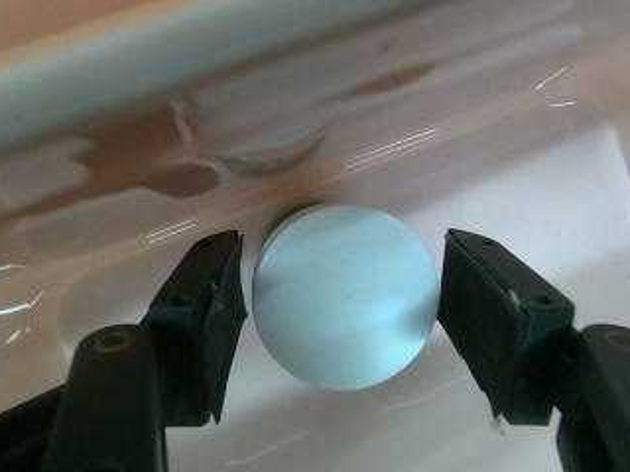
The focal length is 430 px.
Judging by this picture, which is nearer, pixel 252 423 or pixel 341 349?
pixel 341 349

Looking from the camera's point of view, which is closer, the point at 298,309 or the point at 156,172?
the point at 298,309

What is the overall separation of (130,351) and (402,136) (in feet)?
0.36

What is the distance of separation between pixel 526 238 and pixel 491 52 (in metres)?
0.07

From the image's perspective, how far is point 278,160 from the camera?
0.14 m

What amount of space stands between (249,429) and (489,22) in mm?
154

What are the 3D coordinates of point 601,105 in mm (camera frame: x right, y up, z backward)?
(99, 45, -150)

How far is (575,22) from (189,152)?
0.13 metres

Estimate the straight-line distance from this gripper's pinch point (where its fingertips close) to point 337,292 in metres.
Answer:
0.03

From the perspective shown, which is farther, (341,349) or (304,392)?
(304,392)

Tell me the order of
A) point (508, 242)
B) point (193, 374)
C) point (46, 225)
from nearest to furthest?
point (193, 374) → point (46, 225) → point (508, 242)

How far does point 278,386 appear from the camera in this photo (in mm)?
147

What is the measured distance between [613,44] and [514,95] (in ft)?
0.11

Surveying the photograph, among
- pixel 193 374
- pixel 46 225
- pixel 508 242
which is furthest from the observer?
pixel 508 242

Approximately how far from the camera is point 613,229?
0.16 metres

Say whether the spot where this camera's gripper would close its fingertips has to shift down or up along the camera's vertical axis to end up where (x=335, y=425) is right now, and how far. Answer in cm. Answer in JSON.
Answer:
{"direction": "down", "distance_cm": 6.0}

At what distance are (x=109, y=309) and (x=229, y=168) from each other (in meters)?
0.06

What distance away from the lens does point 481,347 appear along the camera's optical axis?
0.08 meters

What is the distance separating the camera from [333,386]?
0.300 feet

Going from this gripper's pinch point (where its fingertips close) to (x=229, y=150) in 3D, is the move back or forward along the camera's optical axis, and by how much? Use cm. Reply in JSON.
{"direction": "forward", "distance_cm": 2.1}

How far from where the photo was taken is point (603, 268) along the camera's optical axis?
157 millimetres

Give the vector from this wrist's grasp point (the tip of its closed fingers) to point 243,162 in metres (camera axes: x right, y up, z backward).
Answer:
(-0.029, 0.031, -0.023)

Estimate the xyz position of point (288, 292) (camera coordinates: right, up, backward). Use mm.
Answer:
(-6, -11, -87)

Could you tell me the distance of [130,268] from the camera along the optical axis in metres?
0.14

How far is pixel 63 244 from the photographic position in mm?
133

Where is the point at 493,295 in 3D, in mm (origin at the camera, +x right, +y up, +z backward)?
(32, -11, -78)

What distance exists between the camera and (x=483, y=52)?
0.457 ft
